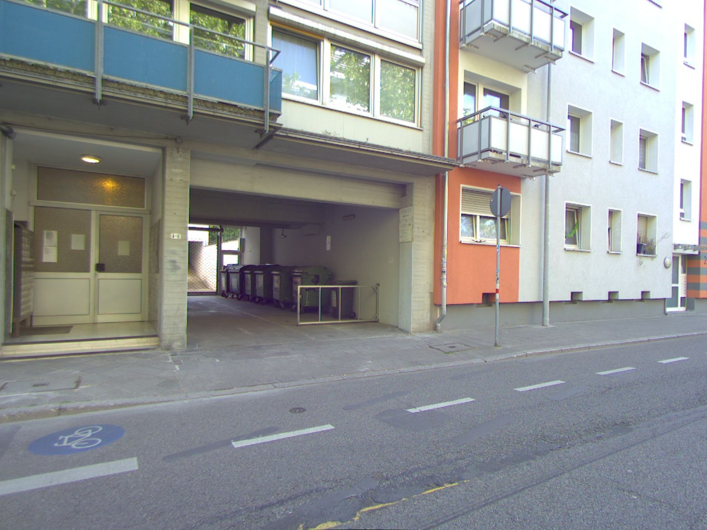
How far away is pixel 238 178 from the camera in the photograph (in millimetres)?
8686

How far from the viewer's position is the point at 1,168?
6792mm

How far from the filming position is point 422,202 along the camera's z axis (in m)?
10.2

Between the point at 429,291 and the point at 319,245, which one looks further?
the point at 319,245

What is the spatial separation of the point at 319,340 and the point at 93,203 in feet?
17.8

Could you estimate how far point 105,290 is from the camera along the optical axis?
9.27m

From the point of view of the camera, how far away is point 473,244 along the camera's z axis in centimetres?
1079

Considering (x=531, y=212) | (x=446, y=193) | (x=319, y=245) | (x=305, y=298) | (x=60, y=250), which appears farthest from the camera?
(x=319, y=245)

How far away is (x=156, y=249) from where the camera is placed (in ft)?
25.2

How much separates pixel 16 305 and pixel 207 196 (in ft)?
18.2

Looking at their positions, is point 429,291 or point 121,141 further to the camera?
point 429,291

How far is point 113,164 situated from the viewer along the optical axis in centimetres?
904

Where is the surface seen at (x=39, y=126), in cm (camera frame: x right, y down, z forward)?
(-471, -200, 667)

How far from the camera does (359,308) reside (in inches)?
487

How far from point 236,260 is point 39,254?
516 inches

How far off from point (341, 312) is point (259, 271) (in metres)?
5.12

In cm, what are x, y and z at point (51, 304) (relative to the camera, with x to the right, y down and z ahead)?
(-601, 77, 881)

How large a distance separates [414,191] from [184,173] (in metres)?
4.93

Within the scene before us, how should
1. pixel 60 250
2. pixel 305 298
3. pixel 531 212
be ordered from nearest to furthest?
pixel 60 250 → pixel 531 212 → pixel 305 298

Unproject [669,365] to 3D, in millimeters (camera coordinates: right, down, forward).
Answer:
(5339, 1639, 7205)

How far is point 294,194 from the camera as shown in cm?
928

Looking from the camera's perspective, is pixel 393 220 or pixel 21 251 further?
pixel 393 220

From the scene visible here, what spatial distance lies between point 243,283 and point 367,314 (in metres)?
7.85
